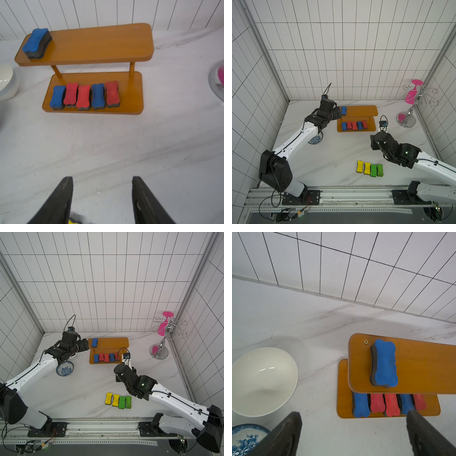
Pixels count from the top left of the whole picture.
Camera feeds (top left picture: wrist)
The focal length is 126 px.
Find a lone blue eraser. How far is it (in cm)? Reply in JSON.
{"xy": [36, 42], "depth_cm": 26.5}
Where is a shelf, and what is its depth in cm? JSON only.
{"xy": [101, 42], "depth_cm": 26.5}
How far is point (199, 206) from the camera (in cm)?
23.7
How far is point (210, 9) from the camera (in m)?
0.41
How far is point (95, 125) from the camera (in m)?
0.34
